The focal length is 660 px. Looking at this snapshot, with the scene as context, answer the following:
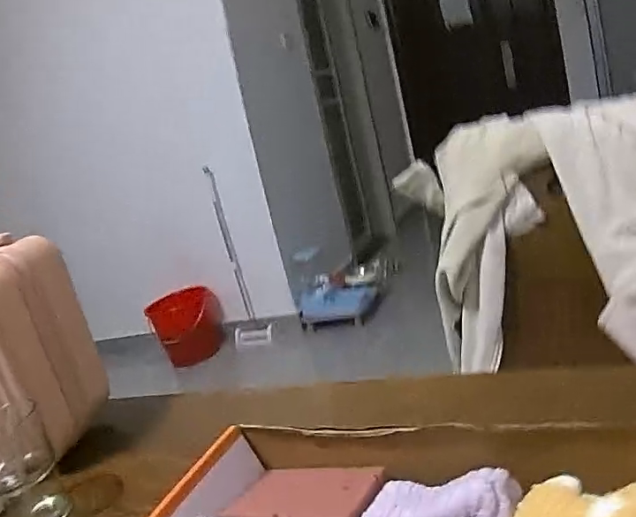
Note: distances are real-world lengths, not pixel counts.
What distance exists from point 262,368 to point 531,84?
2878 mm

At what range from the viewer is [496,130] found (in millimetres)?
1069

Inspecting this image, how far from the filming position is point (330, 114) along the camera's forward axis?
12.348 feet

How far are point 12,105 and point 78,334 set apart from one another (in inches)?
118.00

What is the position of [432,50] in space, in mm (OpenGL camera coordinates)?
(754, 1520, -4548)

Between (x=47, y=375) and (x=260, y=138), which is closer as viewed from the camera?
(x=47, y=375)

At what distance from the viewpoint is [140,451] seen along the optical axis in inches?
25.43

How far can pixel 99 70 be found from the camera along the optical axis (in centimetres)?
295.5

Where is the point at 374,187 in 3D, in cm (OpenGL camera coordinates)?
(34.9, 45.8, -423.5)

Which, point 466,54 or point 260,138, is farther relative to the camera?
point 466,54

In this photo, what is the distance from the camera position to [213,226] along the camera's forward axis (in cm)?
301.2

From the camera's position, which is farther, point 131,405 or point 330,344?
point 330,344

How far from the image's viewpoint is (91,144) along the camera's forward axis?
3095 millimetres

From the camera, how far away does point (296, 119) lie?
10.707 feet

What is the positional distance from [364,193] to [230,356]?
162.2 cm

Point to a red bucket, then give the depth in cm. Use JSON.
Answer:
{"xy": [186, 323], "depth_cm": 302.0}

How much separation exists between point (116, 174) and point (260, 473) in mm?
2847

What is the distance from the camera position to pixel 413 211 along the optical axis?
483.4cm
